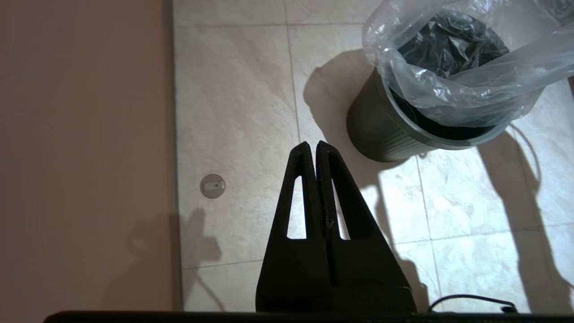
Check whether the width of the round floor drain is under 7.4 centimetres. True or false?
True.
